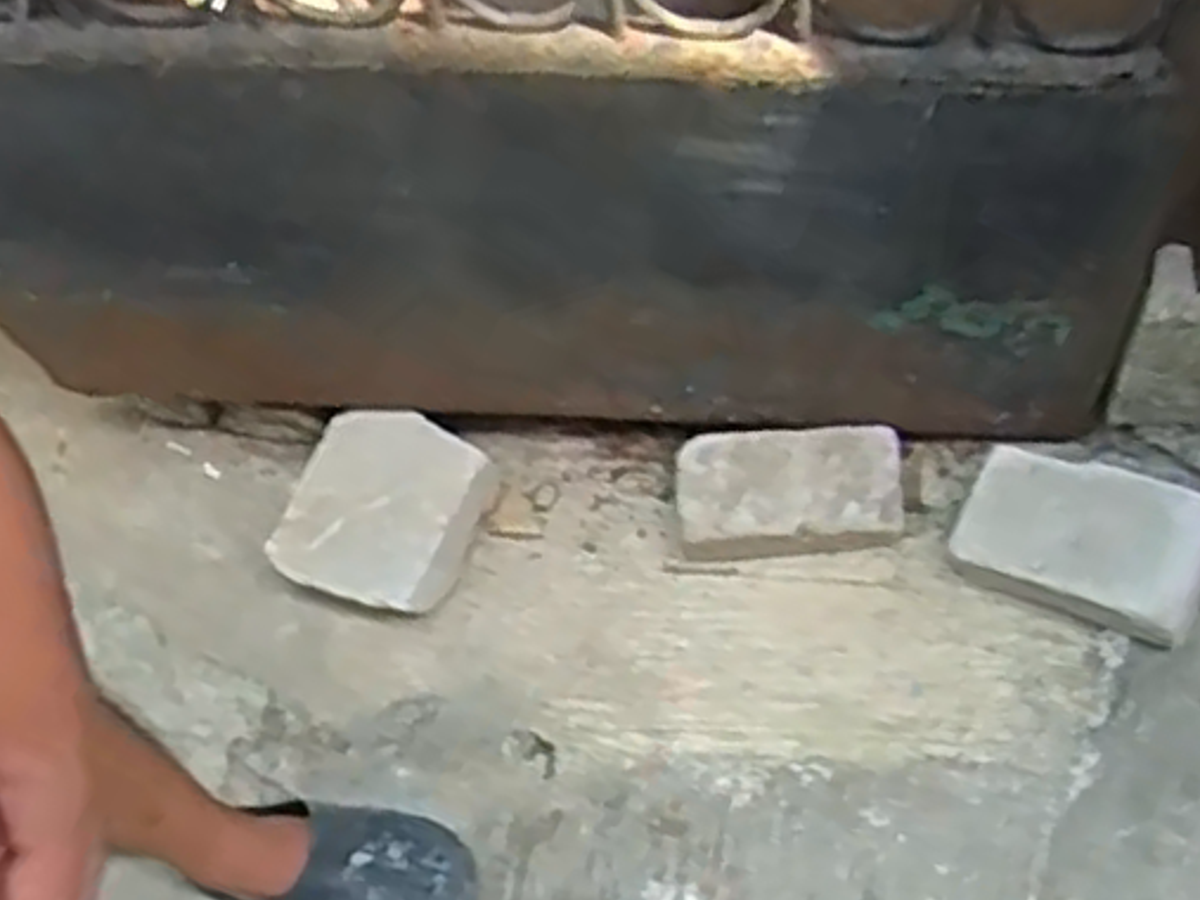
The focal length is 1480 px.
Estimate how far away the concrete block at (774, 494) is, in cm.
131.3
